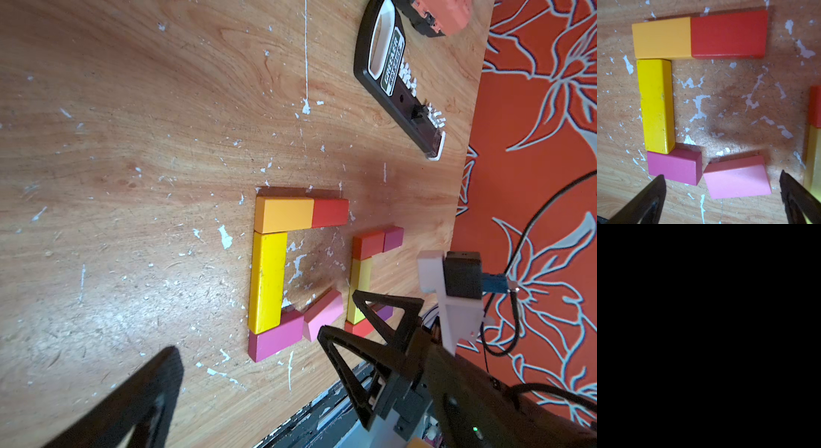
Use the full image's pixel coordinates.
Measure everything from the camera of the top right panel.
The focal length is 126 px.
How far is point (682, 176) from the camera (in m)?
0.13
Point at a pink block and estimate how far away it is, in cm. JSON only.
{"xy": [736, 180], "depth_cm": 12.0}
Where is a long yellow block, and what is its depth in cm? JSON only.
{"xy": [656, 105], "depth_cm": 12.7}
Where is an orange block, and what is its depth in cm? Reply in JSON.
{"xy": [662, 37], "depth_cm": 11.2}
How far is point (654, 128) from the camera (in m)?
0.13
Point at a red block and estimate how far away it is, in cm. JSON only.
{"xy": [729, 33], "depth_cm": 9.7}
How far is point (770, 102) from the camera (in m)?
0.11
